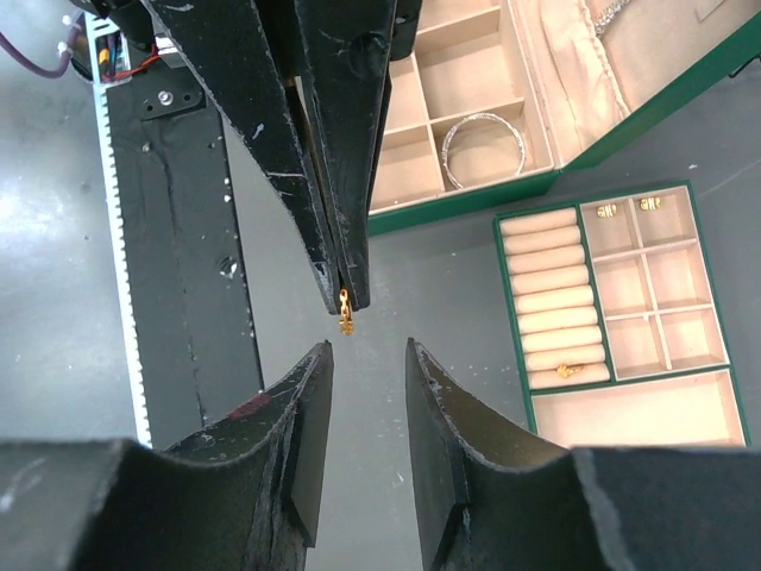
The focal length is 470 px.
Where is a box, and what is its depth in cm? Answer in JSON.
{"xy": [624, 363], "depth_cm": 37.7}
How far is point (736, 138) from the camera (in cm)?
38.3
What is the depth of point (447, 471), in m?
0.07
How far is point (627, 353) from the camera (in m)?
0.38
